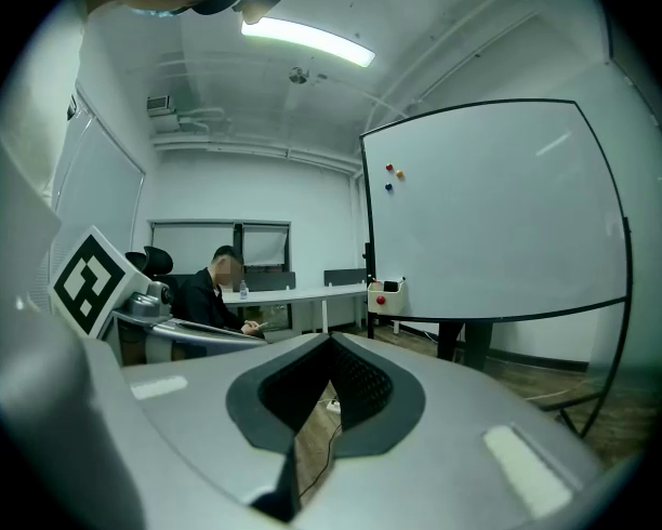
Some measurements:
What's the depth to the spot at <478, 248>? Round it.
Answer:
Estimated at 45 centimeters.
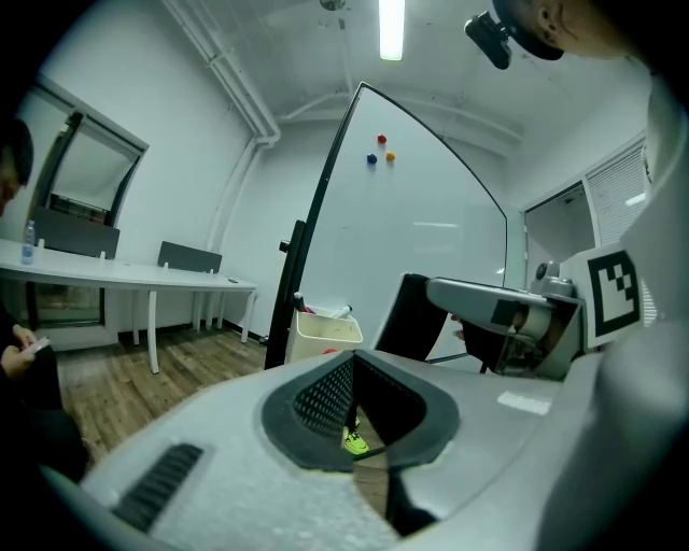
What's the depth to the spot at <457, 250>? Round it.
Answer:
Estimated at 54 centimeters.
